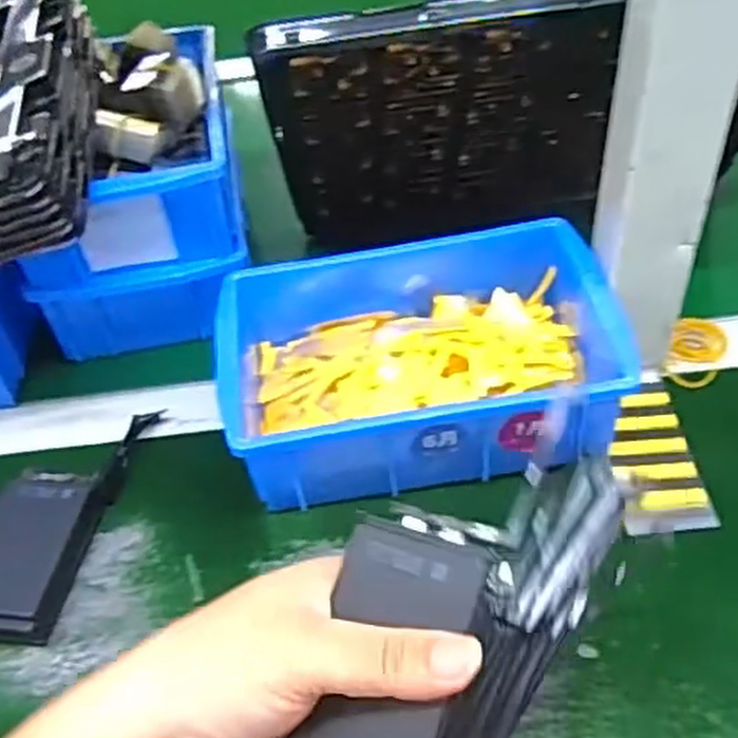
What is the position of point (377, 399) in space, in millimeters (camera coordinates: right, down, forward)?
(4, 16, 436)

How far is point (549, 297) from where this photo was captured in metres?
0.494

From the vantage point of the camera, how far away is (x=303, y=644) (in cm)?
24.4

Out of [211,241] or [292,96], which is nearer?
[292,96]

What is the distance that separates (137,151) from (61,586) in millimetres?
244

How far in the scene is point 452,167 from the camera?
0.537m

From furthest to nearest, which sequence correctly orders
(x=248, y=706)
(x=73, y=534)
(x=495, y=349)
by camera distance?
(x=495, y=349) → (x=73, y=534) → (x=248, y=706)

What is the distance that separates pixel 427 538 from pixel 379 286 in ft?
0.822

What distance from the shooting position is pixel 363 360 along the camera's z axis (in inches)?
17.72

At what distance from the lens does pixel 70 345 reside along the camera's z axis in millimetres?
515

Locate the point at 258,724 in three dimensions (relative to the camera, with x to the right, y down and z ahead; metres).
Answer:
(-0.032, 0.104, 0.237)

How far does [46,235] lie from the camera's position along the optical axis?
15.52 inches

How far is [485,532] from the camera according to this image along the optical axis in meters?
0.262

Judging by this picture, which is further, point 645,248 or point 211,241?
point 211,241

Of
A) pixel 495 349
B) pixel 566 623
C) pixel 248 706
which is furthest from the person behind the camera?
pixel 495 349

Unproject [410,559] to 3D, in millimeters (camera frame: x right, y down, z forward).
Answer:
(13, 61, 263)

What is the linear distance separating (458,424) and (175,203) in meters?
0.201

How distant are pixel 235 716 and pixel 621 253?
0.949ft

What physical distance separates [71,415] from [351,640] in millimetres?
315

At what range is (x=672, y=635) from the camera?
36.4 cm

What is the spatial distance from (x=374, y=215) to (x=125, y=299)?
196 mm

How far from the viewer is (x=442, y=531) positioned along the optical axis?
0.874 ft

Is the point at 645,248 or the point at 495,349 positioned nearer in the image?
the point at 645,248
